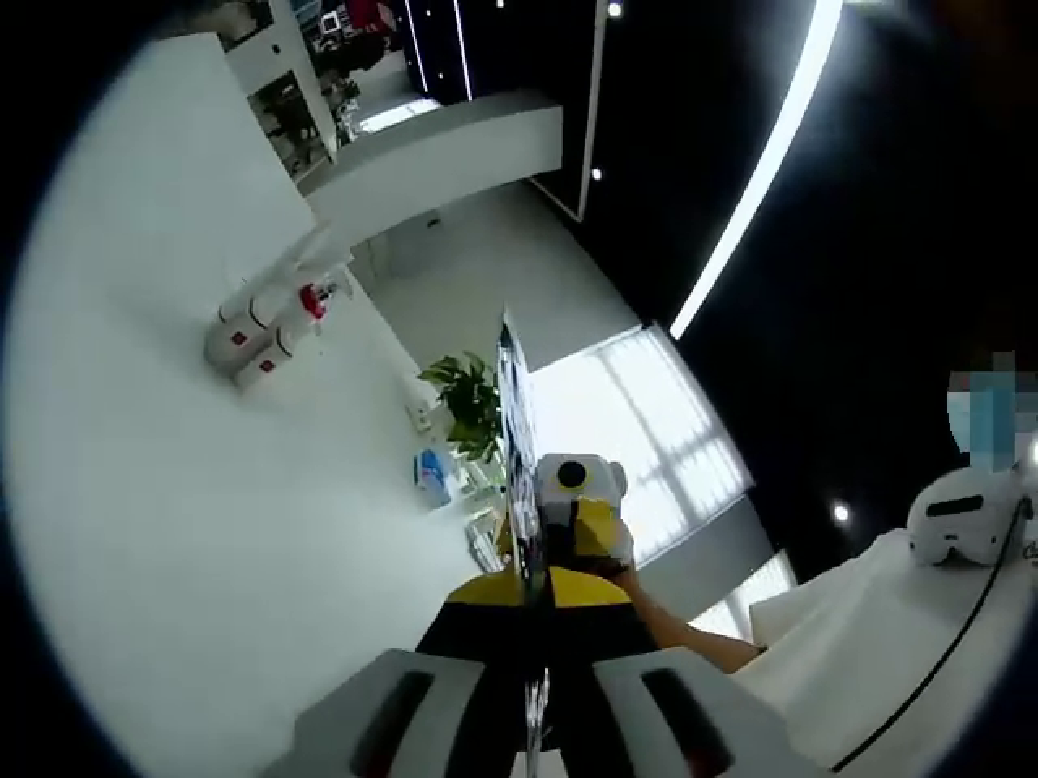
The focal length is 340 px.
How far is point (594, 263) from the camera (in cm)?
300.0
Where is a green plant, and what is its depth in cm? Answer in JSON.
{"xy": [466, 388], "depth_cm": 111.1}
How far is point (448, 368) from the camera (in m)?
1.15
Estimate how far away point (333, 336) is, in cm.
64.4
